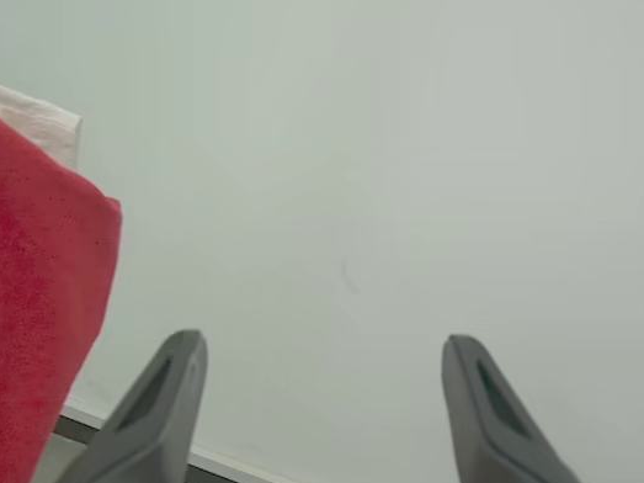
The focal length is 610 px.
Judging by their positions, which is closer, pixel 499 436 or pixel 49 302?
pixel 499 436

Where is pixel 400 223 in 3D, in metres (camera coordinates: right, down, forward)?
(0.080, -0.018, 0.630)

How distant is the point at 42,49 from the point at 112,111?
0.126 metres

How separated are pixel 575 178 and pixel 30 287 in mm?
477

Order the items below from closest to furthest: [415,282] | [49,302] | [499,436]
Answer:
[499,436], [49,302], [415,282]

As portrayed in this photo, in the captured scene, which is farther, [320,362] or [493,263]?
[320,362]

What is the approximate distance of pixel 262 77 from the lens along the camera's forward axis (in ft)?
2.159

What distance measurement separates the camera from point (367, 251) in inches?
25.69

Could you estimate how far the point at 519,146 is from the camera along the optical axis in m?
0.564

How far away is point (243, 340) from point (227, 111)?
0.907ft

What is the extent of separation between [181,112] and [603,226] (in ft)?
1.542

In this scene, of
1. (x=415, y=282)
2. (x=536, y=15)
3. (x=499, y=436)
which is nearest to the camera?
(x=499, y=436)

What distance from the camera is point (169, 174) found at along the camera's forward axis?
738 mm

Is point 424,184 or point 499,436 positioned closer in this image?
point 499,436

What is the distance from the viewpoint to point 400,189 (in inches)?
24.48

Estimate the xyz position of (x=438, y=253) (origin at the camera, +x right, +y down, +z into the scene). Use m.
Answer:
(0.119, 0.012, 0.620)

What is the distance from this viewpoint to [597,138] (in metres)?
0.534

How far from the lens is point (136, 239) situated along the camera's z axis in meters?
0.784

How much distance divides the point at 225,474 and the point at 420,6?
63.2 centimetres

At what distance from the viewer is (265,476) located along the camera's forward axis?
0.791 m

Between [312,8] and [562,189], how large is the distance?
0.982ft

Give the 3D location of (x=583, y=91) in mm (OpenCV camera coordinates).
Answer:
(226, -130, 532)

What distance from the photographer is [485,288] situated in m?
0.607
